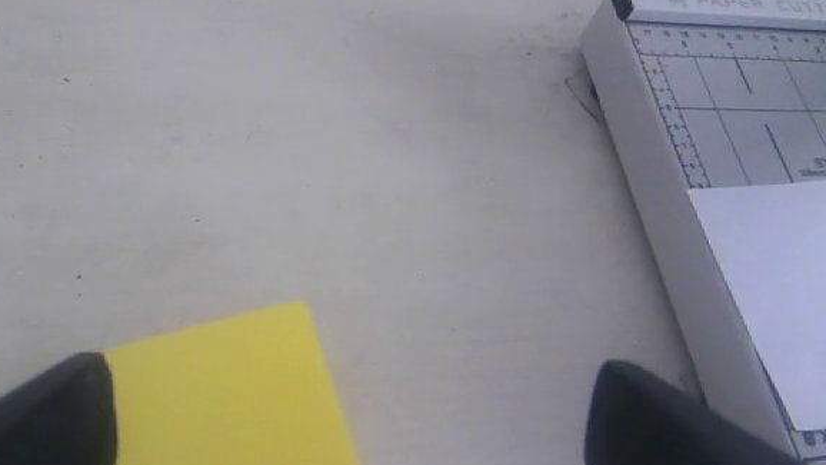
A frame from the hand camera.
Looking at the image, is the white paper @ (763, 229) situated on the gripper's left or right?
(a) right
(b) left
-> (a)
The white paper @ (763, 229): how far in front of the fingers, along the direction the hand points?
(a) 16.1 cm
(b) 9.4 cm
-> (a)
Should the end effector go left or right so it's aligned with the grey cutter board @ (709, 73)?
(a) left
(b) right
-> (b)
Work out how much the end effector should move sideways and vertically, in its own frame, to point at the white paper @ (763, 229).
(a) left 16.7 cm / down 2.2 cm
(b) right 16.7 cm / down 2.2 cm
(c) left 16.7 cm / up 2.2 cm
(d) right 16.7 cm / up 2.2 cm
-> (b)
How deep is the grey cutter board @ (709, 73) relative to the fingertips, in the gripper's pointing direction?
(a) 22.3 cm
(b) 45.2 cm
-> (a)
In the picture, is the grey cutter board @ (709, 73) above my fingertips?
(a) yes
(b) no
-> (a)
